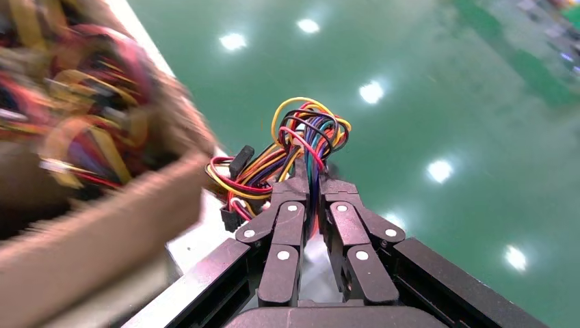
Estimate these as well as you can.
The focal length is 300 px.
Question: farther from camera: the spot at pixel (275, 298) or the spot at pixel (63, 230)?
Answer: the spot at pixel (63, 230)

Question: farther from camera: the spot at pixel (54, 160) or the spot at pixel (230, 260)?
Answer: the spot at pixel (54, 160)

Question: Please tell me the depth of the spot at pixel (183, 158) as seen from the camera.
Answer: 0.306 meters

